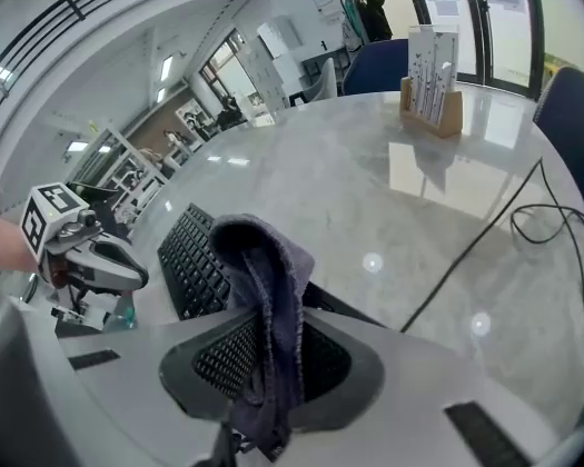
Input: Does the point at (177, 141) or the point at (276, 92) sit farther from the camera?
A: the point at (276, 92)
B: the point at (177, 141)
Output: B
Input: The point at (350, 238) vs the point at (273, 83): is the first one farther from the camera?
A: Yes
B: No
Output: B
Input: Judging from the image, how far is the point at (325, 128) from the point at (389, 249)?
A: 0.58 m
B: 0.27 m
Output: B
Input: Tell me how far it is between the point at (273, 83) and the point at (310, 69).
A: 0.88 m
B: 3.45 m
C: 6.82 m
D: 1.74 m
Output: A
